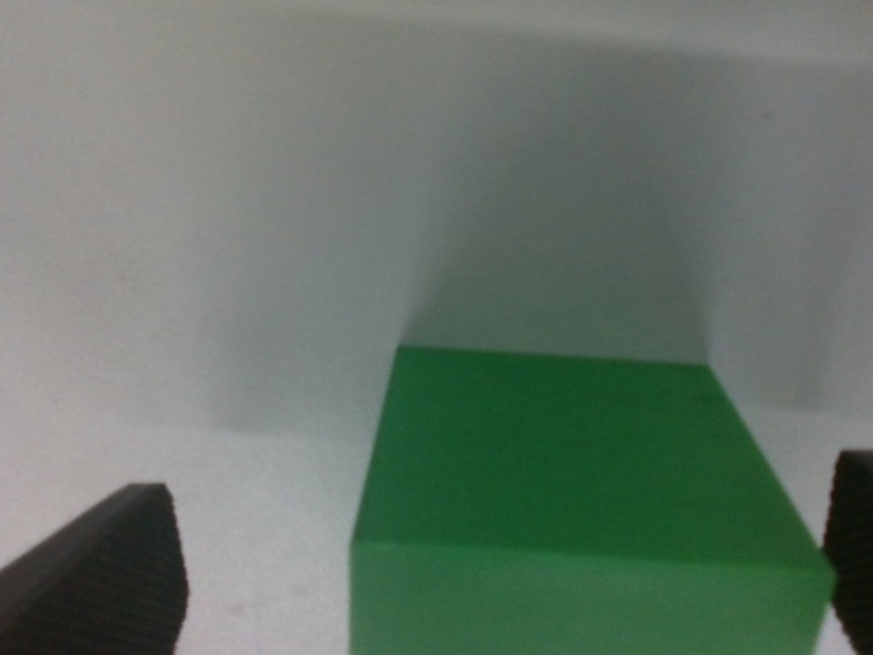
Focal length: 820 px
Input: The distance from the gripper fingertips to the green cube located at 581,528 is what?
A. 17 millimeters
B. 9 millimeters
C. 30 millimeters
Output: C
